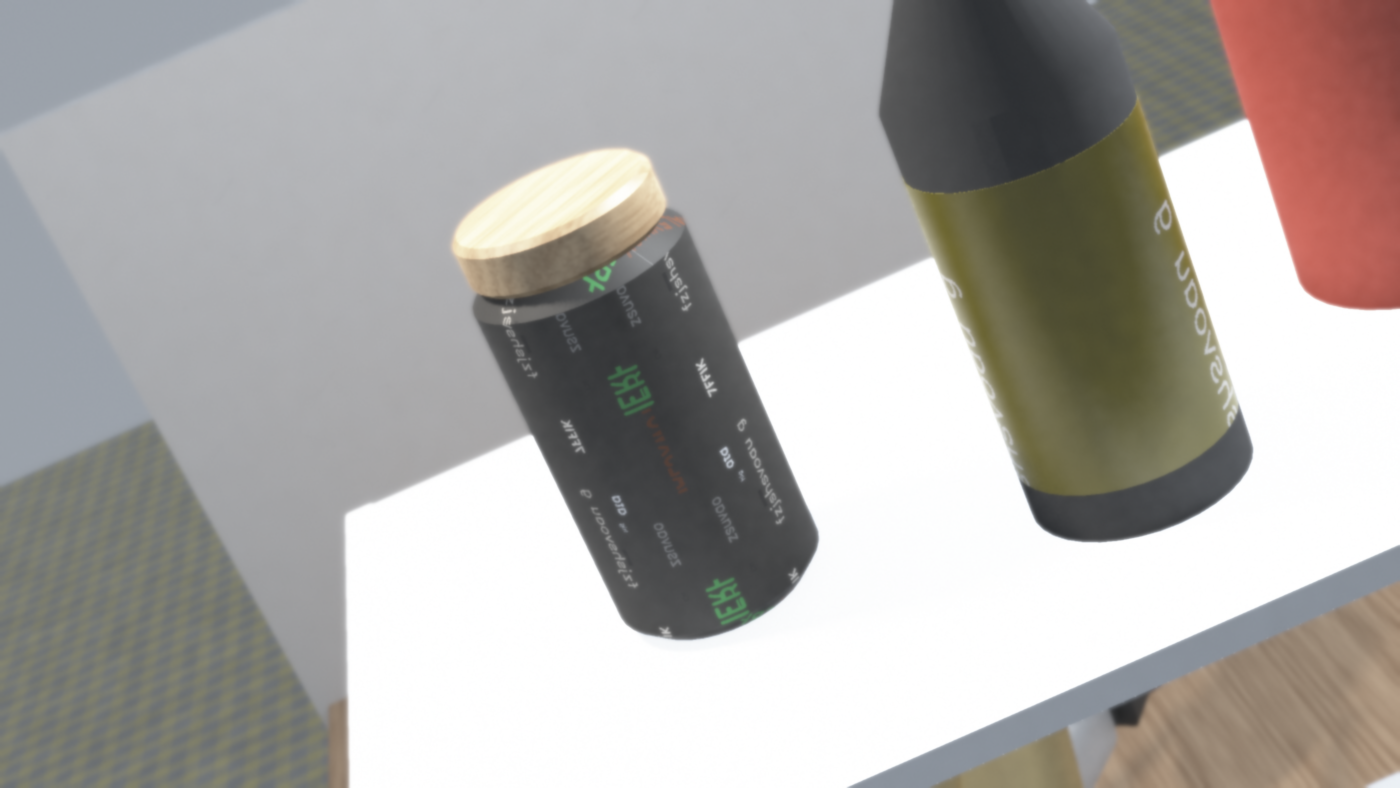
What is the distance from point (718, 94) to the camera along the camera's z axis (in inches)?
71.15

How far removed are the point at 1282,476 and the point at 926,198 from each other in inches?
4.65

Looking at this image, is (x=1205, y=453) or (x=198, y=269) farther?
(x=198, y=269)

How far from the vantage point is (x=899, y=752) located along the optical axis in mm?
526

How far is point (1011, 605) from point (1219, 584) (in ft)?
0.178

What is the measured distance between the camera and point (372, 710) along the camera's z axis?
0.645 m

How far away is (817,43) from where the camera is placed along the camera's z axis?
5.921 feet

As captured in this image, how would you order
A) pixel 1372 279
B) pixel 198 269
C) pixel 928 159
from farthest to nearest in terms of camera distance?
1. pixel 198 269
2. pixel 1372 279
3. pixel 928 159

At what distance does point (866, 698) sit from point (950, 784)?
46.3 cm

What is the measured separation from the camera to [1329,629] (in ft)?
4.879

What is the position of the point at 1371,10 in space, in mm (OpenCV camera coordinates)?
(174, -100, 577)

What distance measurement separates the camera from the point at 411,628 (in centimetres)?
68.3

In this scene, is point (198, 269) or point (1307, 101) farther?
point (198, 269)

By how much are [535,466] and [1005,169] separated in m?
0.273

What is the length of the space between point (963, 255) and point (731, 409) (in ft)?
0.260

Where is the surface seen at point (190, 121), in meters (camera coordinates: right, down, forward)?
(-0.401, -0.214, 1.748)

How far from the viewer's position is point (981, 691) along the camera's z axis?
53.5cm

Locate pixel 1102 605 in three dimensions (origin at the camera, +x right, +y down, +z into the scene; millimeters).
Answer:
(99, 52, 547)

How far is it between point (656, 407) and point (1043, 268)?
10.6 cm

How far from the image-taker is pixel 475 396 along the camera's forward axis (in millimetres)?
1869

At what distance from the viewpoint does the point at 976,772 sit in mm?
995

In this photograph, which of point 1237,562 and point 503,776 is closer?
point 1237,562

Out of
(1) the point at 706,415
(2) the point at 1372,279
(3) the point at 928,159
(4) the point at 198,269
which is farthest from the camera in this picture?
(4) the point at 198,269
